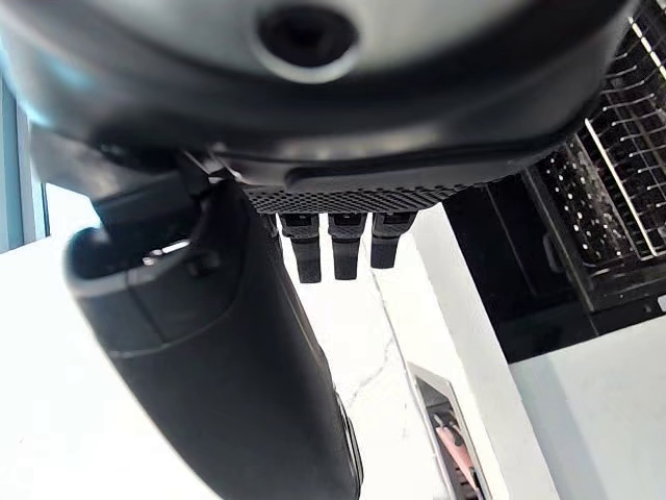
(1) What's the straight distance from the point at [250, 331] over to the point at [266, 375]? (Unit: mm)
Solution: 11 millimeters
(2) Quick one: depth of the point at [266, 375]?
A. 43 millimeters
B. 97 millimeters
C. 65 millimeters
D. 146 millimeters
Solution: C. 65 millimeters
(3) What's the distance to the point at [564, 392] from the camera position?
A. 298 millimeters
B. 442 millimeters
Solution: A. 298 millimeters
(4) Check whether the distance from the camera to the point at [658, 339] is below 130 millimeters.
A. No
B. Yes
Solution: A. No
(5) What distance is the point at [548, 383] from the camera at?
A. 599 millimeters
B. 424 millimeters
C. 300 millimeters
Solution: C. 300 millimeters
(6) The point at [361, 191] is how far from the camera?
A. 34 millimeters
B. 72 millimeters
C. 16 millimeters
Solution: B. 72 millimeters
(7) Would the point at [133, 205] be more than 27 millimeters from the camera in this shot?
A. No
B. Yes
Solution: B. Yes
